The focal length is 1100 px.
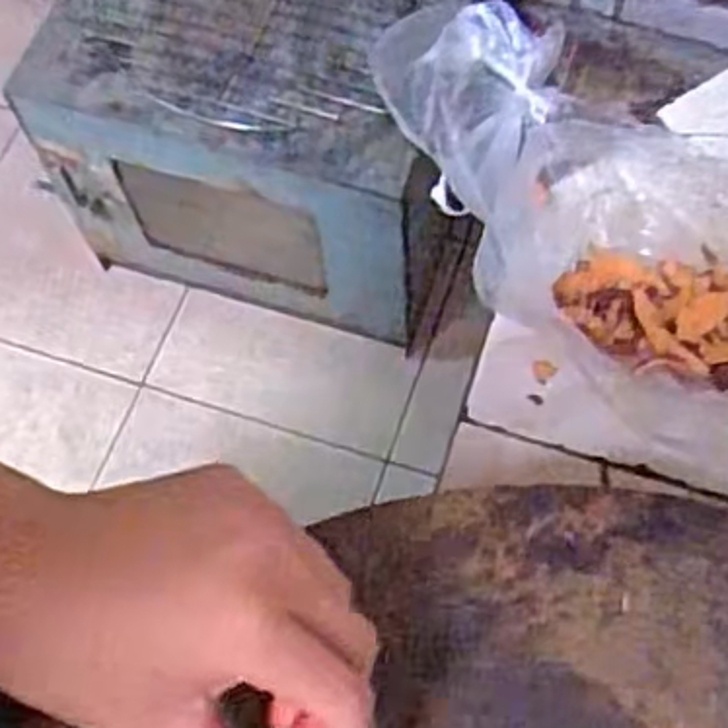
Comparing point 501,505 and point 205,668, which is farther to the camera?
point 501,505

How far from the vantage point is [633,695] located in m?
0.354

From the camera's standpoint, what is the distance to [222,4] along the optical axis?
3.543ft

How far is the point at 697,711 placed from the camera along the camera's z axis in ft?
1.156

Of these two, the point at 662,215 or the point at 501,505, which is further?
the point at 662,215

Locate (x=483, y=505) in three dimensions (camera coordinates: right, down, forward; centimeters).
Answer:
(4.0, 4.7, 37.3)

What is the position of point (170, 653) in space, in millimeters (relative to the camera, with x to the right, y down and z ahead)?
(-48, 72, 291)

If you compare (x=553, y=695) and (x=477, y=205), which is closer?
(x=553, y=695)

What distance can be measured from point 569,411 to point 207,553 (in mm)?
198

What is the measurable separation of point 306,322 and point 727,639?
3.421ft

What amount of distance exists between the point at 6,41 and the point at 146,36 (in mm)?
562

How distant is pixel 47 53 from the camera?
104.6 cm

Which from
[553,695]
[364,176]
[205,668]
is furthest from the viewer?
[364,176]

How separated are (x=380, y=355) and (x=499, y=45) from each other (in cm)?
89.2

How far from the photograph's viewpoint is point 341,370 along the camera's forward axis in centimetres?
140.0

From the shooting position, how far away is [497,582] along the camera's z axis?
36.6cm

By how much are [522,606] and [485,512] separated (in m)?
0.032

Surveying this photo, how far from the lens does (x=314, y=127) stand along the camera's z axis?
1013 millimetres

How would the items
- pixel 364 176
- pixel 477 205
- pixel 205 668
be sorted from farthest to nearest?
pixel 364 176, pixel 477 205, pixel 205 668

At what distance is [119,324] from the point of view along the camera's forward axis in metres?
1.429

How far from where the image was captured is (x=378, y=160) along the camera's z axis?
1002 mm

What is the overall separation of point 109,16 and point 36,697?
34.55 inches

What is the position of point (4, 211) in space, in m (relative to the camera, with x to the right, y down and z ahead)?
(-0.432, -0.188, 1.369)
